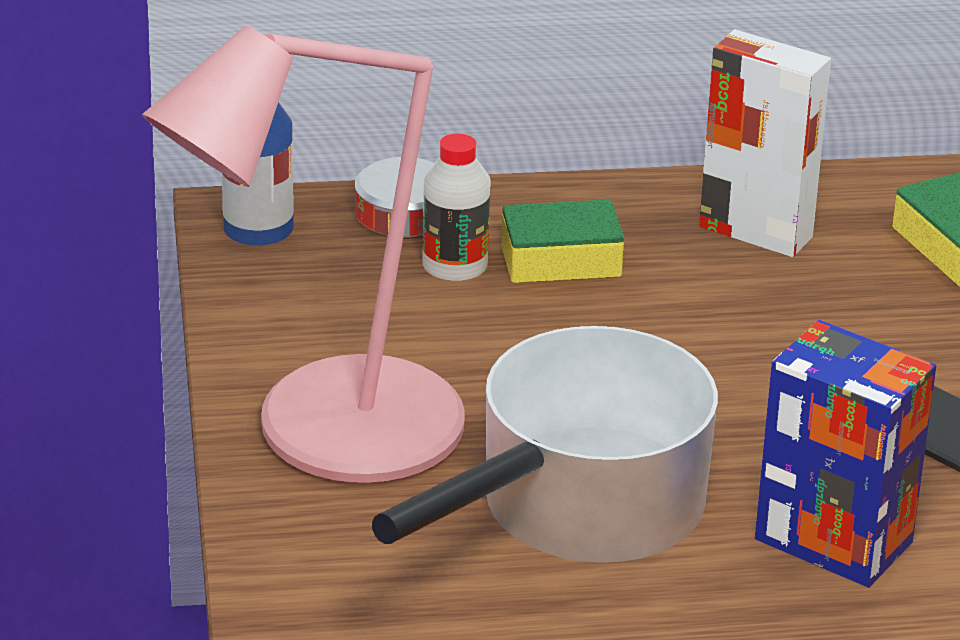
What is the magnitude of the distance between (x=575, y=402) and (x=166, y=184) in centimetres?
75.1

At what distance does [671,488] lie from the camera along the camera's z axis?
7.177ft

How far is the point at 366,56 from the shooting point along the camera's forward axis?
2.150m

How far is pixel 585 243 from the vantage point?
2.499 metres

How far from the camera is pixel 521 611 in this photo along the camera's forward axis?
215.7 cm

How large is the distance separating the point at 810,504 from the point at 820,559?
4.6 centimetres

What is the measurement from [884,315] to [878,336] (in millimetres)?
32

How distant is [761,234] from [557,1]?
43.0 cm

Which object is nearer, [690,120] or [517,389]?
[517,389]

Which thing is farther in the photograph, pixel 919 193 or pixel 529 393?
pixel 919 193

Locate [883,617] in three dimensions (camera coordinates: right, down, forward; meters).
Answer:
(0.288, 0.212, 2.162)

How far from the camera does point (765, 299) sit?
8.210 feet

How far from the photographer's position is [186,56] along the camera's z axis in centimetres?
286.7

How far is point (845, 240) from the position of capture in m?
2.582

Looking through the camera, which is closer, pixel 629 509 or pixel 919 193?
pixel 629 509

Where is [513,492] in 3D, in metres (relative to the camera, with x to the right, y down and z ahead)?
(0.024, 0.126, 2.206)

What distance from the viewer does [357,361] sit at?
93.71 inches
